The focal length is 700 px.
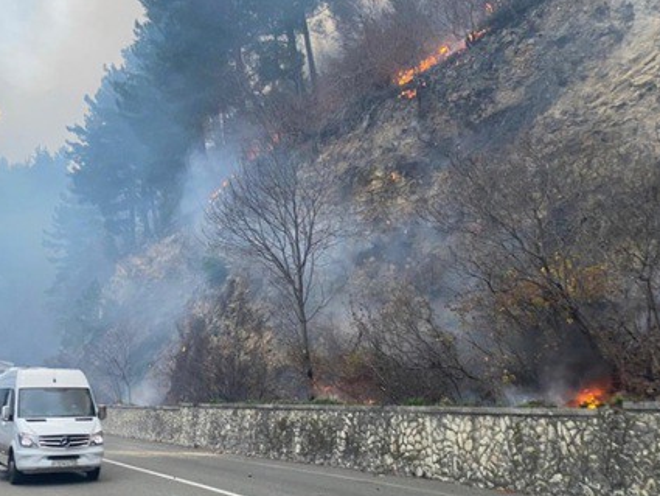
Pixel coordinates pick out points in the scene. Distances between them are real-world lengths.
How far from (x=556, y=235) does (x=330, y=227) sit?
14.2 meters

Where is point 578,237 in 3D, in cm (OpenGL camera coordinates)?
(656, 29, -1904)

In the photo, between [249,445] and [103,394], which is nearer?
[249,445]

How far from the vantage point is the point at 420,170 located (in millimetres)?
31612

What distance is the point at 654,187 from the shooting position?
1673 centimetres

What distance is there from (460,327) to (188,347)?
1655 cm

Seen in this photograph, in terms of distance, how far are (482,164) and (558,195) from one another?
2.52 metres

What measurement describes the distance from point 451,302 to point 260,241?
23.9 ft

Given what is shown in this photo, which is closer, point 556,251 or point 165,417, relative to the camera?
point 556,251

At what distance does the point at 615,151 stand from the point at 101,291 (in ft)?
159

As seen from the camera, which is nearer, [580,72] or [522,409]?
[522,409]

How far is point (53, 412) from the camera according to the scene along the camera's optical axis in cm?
1495

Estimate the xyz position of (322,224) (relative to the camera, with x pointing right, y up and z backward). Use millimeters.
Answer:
(-386, 1102, -33092)

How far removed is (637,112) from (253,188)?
46.4 ft

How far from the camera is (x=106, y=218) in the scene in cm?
6421

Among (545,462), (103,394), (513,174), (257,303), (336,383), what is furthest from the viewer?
(103,394)

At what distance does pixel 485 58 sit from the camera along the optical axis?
32.7 m

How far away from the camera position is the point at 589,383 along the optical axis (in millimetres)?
17290

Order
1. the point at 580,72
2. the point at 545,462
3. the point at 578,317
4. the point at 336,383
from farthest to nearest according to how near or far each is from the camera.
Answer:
the point at 580,72 > the point at 336,383 > the point at 578,317 > the point at 545,462

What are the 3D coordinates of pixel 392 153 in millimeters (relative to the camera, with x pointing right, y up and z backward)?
(2921, 4497, -33462)

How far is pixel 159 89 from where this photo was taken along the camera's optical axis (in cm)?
4892

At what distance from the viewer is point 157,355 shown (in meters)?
47.3

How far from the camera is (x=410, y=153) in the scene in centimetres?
3264
